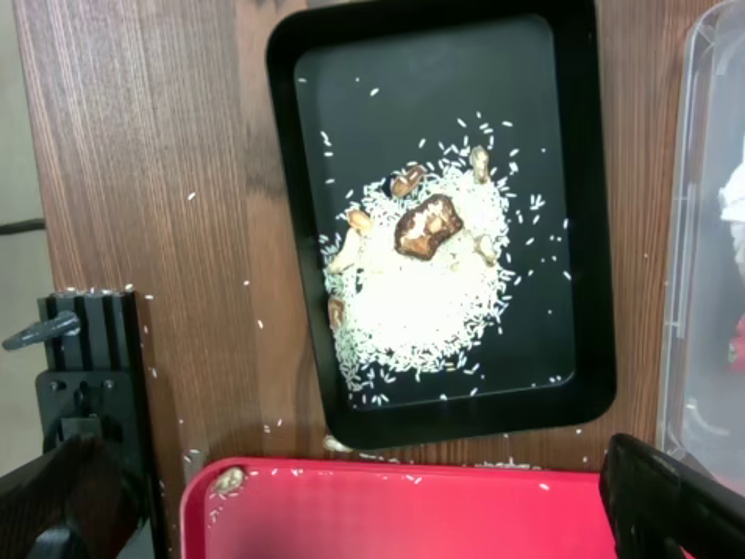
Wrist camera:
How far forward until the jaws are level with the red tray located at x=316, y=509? 0.194 meters
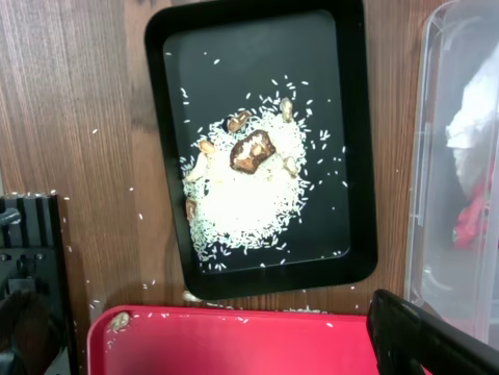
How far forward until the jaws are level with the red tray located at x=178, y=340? 0.194 meters
